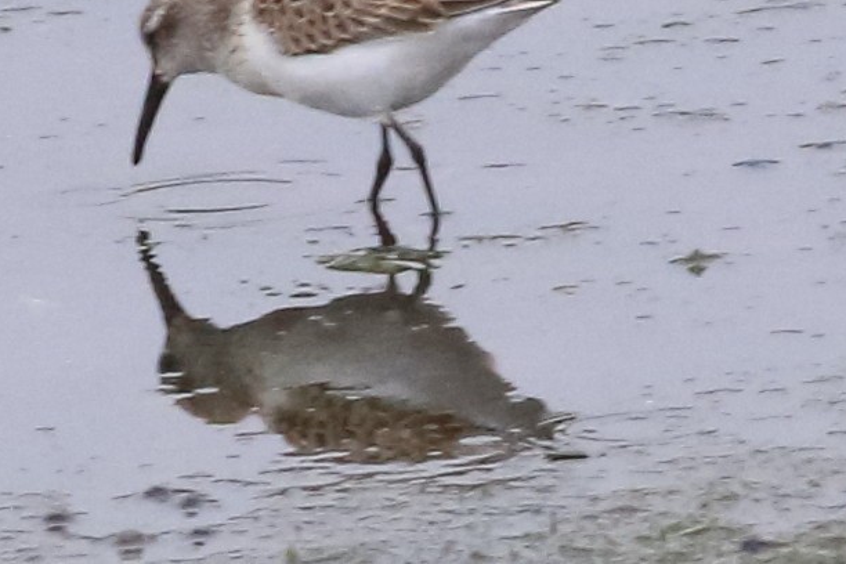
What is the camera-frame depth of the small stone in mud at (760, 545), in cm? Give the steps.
Edges: (739, 545), (781, 545)
Actual span across the view ≈ 9.0 cm
Span in the image = 781 - 739 = 42 px
Focal length ≈ 2660 px
Depth = focal length × actual span / span in the image = 2660 × 9.0 / 42 = 570.0 cm
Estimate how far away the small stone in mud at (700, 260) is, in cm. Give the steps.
Edges: (670, 261), (724, 254)
Actual span across the view ≈ 14.9 cm
Span in the image = √((724 - 670)² + (261 - 254)²) = 54 px
Depth = focal length × actual span / span in the image = 2660 × 14.9 / 54 = 734.0 cm
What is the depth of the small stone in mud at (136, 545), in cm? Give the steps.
Edges: (113, 539), (154, 539)
Actual span across the view ≈ 8.9 cm
Span in the image = 154 - 113 = 41 px
Depth = focal length × actual span / span in the image = 2660 × 8.9 / 41 = 577.4 cm
